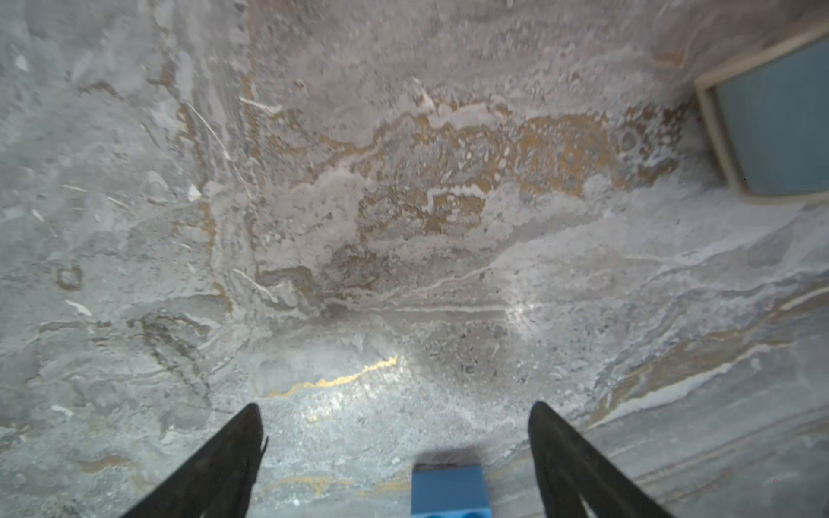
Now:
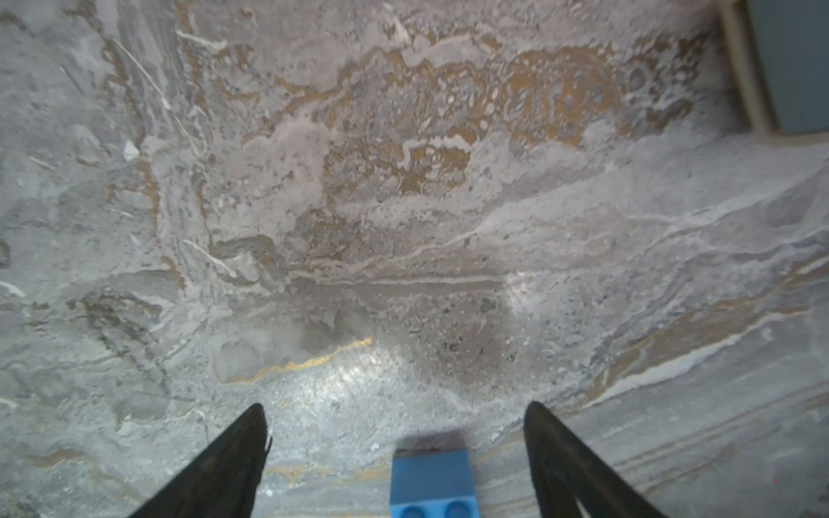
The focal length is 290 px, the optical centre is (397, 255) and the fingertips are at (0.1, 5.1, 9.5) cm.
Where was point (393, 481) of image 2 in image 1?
[413, 494]
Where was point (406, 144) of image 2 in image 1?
[429, 191]
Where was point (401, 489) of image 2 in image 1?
[420, 501]
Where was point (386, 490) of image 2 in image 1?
[406, 503]
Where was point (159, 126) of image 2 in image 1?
[219, 173]
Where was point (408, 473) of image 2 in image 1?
[427, 486]
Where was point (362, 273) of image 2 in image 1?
[389, 301]
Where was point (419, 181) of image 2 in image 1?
[440, 223]
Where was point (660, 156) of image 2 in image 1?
[651, 205]
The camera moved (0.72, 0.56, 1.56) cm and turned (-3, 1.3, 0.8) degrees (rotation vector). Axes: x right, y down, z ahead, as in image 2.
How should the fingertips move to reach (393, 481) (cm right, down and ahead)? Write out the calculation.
Match in image 1: (413, 494)
Lens distortion: small
Corrected for the turn = (413, 494) rotated by (3, -1.3, -0.8) degrees = (409, 469)
Shift in x = 409 − 393 = 16 px
Pixels from centre = 409 − 397 = 12 px
Depth = (focal length × move right − pixels from centre × move ahead) / shift = (290 × 0.72 − 12 × 1.56) / 16 = (208.8 − 18.72) / 16 = 190.08 / 16 = 11.9 cm
Right of the camera ≈ -0.2 cm
Down from the camera ≈ 8.7 cm
From the fingertips = (right, down, depth) − fingertips = (-0.2, 8.7, 11.9) − (0.1, 5.1, 9.5) = (-0.3, 3.6, 2.4) cm
Between the fingers? no
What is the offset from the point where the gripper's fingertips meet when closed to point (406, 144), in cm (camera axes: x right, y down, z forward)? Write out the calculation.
Match in image 1: (429, 191)
Lens distortion: small
Corrected for the turn = (429, 191) rotated by (3, -1.3, -0.8) degrees = (422, 175)
Shift in y = 175 − 144 = 31 px
Pixels from centre = 175 − 255 = -80 px
Depth = (focal length × move down − pixels from centre × move ahead) / shift = (290 × 0.56 − (-80) × 1.56) / 31 = (162.4 − (-124.8)) / 31 = 287.2 / 31 = 9.3 cm
Right of the camera ≈ 0.3 cm
Down from the camera ≈ -3.3 cm
From the fingertips = (right, down, depth) − fingertips = (0.3, -3.3, 9.3) − (0.1, 5.1, 9.5) = (0.2, -8.4, -0.2) cm
Between the fingers? no
